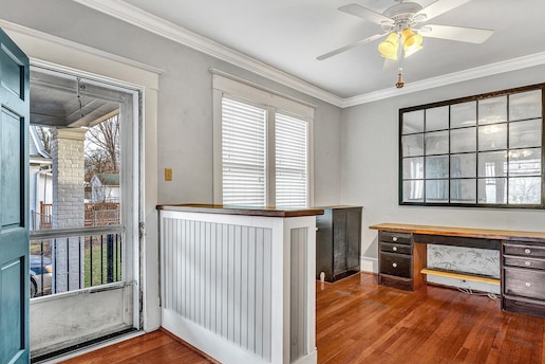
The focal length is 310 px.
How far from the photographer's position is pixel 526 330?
2.95m

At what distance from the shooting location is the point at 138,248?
2.61 metres

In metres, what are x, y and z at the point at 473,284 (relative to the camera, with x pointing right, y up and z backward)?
(2.48, -1.27, -4.08)

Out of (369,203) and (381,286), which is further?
(369,203)

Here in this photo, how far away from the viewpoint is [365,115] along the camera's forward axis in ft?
16.7

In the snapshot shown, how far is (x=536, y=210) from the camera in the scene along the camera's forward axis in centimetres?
376

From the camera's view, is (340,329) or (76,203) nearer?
(76,203)

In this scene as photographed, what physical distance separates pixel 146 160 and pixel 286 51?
6.27ft

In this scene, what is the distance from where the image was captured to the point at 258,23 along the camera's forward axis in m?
2.86

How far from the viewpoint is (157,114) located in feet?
8.90

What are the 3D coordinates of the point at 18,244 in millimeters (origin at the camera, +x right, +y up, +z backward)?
(-1597, -395, -1838)

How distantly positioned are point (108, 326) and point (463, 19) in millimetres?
4029

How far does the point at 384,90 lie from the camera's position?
4.81 meters

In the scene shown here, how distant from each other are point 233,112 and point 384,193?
267cm

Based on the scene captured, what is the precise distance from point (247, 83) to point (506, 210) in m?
3.36

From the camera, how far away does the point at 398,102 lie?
4.78 metres

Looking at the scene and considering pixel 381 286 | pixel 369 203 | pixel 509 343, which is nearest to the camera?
pixel 509 343

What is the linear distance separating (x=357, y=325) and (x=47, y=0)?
3578 millimetres

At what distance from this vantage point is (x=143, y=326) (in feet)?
8.56

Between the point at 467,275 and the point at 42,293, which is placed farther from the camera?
the point at 467,275

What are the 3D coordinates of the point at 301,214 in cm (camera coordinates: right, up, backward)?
(17, -19, -188)

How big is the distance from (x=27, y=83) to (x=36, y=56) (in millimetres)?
216

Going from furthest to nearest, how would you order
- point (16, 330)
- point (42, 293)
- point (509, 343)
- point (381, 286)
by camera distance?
point (381, 286)
point (509, 343)
point (42, 293)
point (16, 330)
